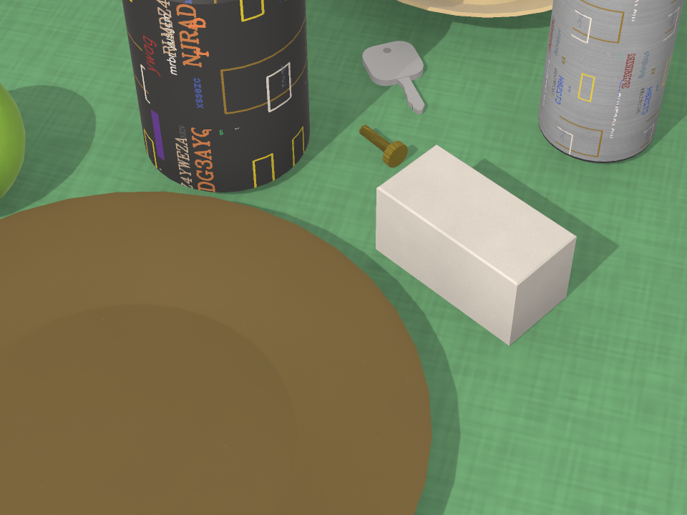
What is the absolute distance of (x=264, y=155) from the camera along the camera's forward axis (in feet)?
1.936

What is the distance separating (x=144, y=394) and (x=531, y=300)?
0.154 metres

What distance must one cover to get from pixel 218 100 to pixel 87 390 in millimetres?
128

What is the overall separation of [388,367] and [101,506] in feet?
0.384

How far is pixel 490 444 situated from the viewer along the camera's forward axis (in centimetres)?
51.9

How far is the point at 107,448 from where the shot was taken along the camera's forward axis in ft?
1.685

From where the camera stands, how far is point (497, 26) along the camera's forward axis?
684 mm

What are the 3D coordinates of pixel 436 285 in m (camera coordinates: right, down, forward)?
(0.038, 0.011, 0.564)

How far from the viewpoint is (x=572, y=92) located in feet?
1.938

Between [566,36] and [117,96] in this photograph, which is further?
[117,96]

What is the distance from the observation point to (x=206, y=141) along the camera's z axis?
1.894ft

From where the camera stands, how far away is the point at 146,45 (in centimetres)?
55.2

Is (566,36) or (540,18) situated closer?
(566,36)

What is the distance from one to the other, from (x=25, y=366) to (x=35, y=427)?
0.030 metres

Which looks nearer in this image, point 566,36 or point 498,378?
point 498,378

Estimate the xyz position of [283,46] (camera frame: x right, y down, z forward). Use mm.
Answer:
(-24, -85, 557)

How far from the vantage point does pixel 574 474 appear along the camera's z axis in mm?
509
